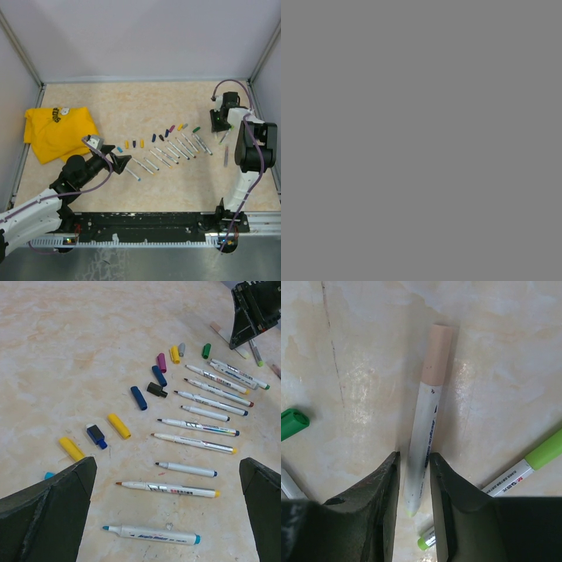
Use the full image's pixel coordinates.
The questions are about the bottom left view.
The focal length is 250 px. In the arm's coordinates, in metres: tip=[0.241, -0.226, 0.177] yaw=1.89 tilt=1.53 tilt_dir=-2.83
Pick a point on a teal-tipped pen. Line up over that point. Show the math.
Teal-tipped pen: pixel (152, 533)
Going straight down, the gripper lands at: (133, 534)
Error right in the image ≈ 0.020 m
Error up in the image ≈ 0.002 m
Image right, in the arm's axes = (cos(yaw), sin(yaw)) = (cos(1.89), sin(1.89)) = (-0.314, 0.949)
Image up, in the arm's axes = (-sin(yaw), cos(yaw)) = (-0.949, -0.314)
Move = error right × image right + error up × image up = 0.020 × (-0.314, 0.949) + 0.002 × (-0.949, -0.314) = (-0.008, 0.018) m
Target = tip + move = (0.241, -0.226) + (-0.008, 0.018) = (0.233, -0.208) m
Distance to move = √((-0.008)² + 0.018²) = 0.01970 m
Lined up before moving (within 0.02 m)? 0.01970 < 0.02, so yes
